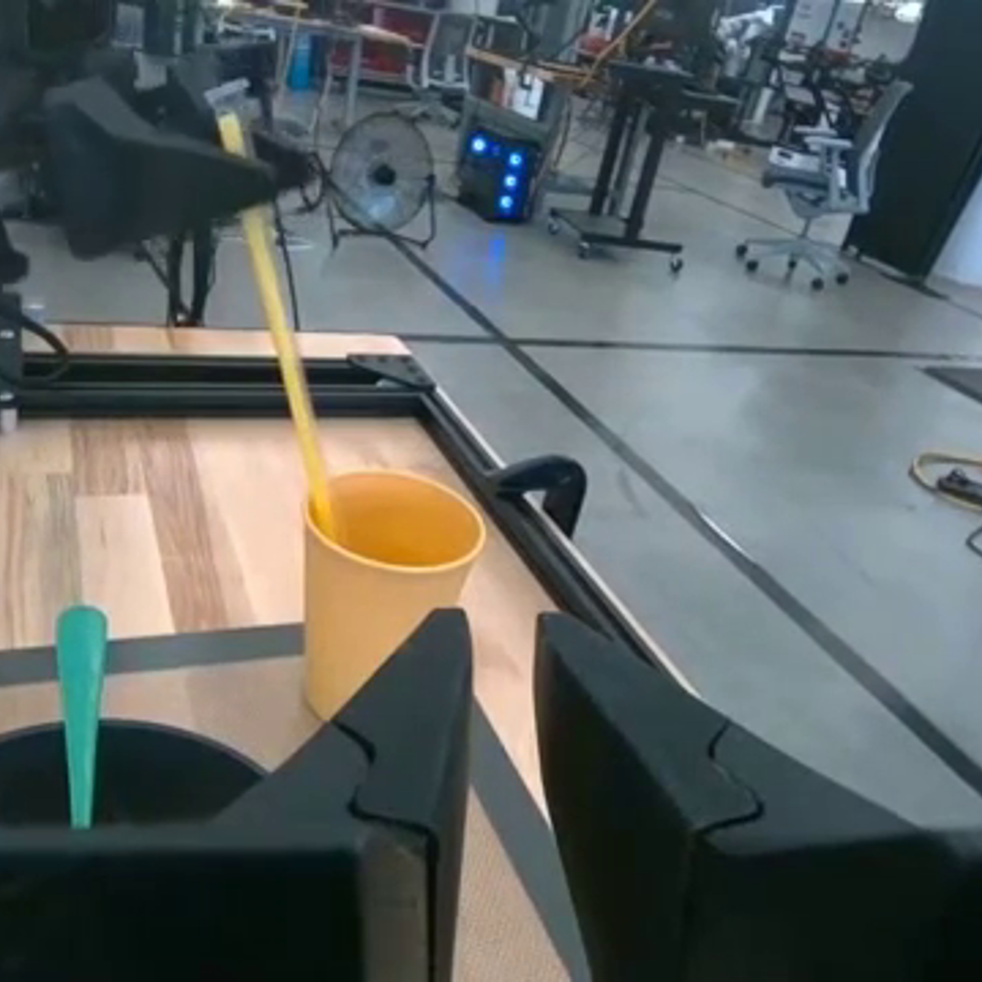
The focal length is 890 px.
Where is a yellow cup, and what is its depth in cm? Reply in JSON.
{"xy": [383, 574], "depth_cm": 35.3}
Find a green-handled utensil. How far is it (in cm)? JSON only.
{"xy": [80, 631], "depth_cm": 30.1}
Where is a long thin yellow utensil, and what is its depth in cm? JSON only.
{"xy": [257, 222], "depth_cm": 32.6}
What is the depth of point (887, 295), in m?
5.198
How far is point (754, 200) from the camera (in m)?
5.964
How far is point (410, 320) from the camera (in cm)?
342.1
